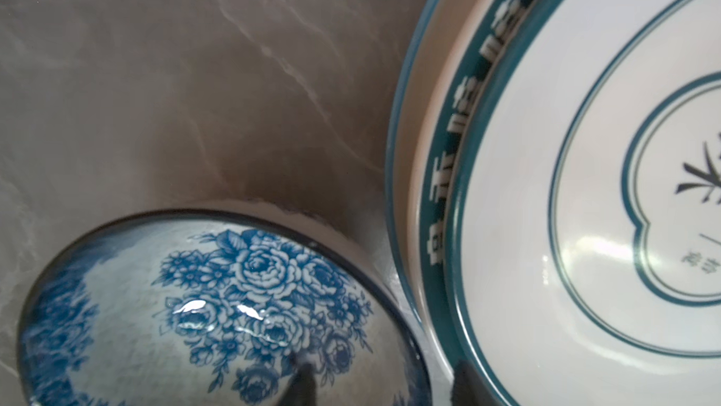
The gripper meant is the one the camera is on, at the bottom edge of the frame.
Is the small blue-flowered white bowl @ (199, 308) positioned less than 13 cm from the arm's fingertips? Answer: Yes
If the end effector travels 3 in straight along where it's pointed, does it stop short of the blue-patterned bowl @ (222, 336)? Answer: No
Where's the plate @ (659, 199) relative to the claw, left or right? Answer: Right
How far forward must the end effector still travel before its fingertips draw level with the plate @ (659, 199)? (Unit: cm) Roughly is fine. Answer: 3 cm
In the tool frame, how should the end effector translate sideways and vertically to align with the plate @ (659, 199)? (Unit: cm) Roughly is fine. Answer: Right 8 cm and up 4 cm
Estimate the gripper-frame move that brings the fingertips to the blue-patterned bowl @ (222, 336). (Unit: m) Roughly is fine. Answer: Left 0.07 m, down 0.03 m and forward 0.04 m
